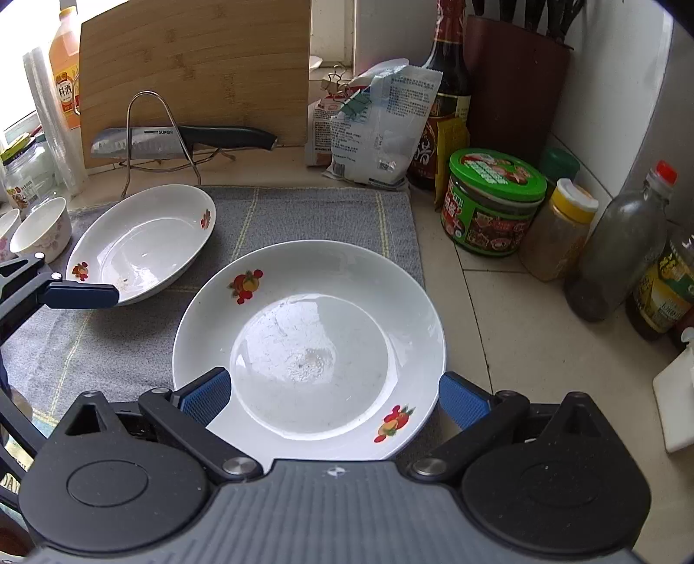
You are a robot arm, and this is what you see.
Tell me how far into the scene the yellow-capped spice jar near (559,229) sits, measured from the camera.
about 9.7 in
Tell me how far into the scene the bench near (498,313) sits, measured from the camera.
about 10.4 in
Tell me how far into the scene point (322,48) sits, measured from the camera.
about 16.2 in
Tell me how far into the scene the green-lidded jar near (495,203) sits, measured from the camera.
about 10.1 in
